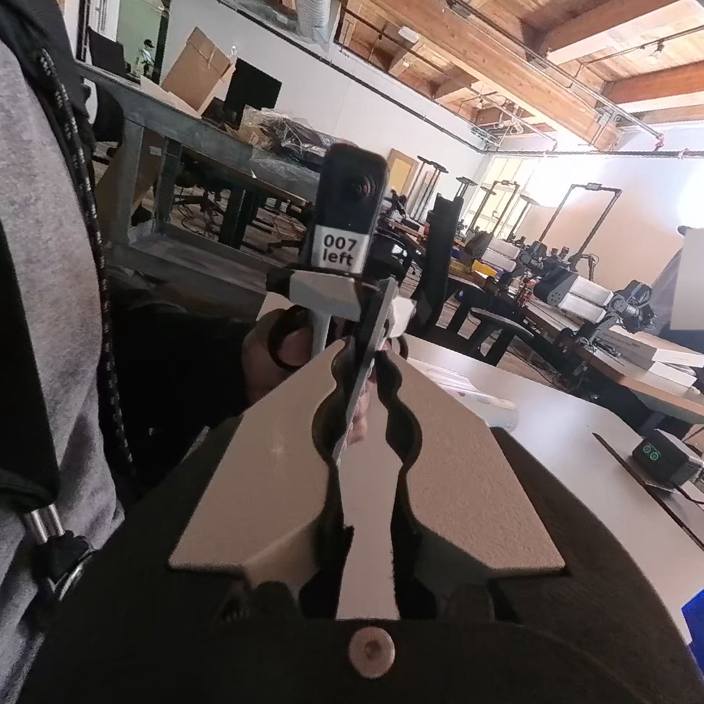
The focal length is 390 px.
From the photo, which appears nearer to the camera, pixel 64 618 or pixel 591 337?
pixel 64 618

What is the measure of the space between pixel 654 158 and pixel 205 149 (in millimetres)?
5790

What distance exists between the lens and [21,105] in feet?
0.527

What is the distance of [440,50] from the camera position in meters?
5.272

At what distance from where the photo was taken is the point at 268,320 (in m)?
0.274

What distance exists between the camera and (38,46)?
17.4cm

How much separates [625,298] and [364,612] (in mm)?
1525

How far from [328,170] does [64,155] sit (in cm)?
14.1

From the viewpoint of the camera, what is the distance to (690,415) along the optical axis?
136.1 cm

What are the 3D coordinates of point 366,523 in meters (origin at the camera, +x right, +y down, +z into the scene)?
(0.011, 0.129, 0.280)

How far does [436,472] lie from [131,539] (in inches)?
2.29

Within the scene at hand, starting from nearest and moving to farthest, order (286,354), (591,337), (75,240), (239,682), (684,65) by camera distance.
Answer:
1. (239,682)
2. (75,240)
3. (286,354)
4. (591,337)
5. (684,65)

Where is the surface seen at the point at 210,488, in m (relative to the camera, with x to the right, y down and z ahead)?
(-0.028, 0.028, 0.077)

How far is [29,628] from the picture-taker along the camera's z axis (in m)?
0.135

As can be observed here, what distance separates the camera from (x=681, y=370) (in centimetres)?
154.8

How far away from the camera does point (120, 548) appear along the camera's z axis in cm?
6.6

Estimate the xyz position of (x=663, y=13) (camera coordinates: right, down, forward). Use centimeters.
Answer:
(269.8, -288.9, 346.9)

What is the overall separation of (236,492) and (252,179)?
250.3cm

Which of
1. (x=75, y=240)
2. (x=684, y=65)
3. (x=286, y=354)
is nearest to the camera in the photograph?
(x=75, y=240)

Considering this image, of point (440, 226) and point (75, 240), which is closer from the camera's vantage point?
point (75, 240)

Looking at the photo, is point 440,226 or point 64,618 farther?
point 440,226

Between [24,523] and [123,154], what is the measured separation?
1985mm

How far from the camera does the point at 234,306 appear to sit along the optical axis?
81.33 inches
